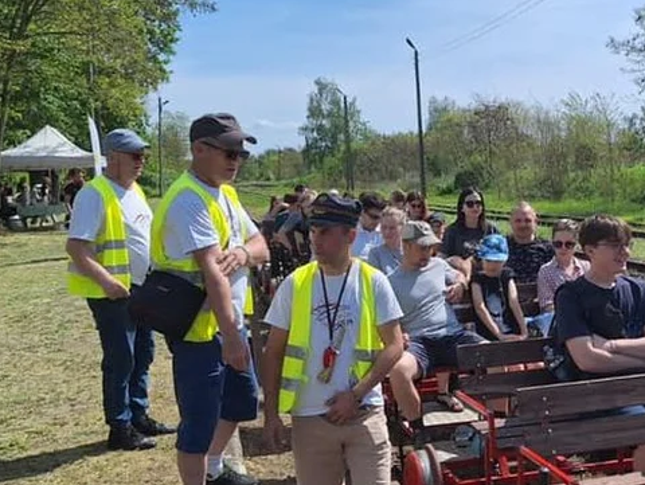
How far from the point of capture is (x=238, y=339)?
4431 mm

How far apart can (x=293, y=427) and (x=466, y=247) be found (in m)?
4.40

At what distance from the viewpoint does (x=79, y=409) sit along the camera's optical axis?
25.3 ft

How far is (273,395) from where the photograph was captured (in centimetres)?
391

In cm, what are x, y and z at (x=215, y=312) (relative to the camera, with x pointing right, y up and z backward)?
(-48, -32, -438)

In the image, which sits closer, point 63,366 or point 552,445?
point 552,445

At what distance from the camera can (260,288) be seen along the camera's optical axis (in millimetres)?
13994

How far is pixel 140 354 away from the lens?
6756mm

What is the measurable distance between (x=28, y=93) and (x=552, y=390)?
3700cm

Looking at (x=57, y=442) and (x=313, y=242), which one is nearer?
(x=313, y=242)

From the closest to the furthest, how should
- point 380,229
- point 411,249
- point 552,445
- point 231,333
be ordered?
point 552,445
point 231,333
point 411,249
point 380,229

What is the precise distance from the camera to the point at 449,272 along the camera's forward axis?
6804 millimetres

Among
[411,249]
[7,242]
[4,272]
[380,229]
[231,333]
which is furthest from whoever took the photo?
[7,242]

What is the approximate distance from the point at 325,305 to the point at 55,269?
1636cm

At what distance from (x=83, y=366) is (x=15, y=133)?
36772mm

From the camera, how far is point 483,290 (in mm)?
6837

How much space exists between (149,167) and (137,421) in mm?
68253

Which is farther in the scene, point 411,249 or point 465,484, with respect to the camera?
point 411,249

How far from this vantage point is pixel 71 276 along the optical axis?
6.21m

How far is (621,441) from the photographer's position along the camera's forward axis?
3.76 metres

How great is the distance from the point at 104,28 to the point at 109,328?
22.2 m

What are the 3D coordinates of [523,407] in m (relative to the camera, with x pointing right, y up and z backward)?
(0.81, -0.67, -3.73)

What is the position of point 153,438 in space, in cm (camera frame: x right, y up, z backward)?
(-115, -136, -671)
